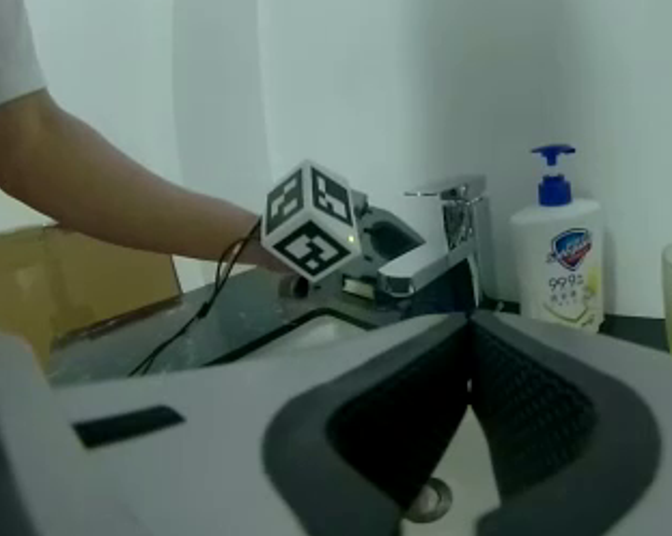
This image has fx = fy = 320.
Of the surface at <614, 57> and the surface at <244, 85>, which one is farther from the camera?

the surface at <244, 85>

Does the surface at <606, 52> or the surface at <375, 343> sit farther from the camera?

the surface at <606, 52>

I'm wondering how far the surface at <586, 166> is from the surface at <614, 57>. A rough figure will do. Write numbers in words.

thirteen centimetres

Depth to the surface at <580, 304>, please. A rough figure will do. Write numbers in words.

twenty-seven centimetres

Give the depth of the surface at <552, 240> relative to the camera. A rough figure will do. Write numbers in words.

twenty-five centimetres

How far is the surface at <606, 52> from the surface at <580, 304>? A rough figure will do. Write numbers in words.

twenty-seven centimetres

Estimate the camera's range to the surface at <586, 166>. A rough figure will do. Write numbers in words.

twenty-seven centimetres

The surface at <375, 343> is how far from the surface at <552, 240>? A rough figure will do. Write numbers in words.

twenty-four centimetres

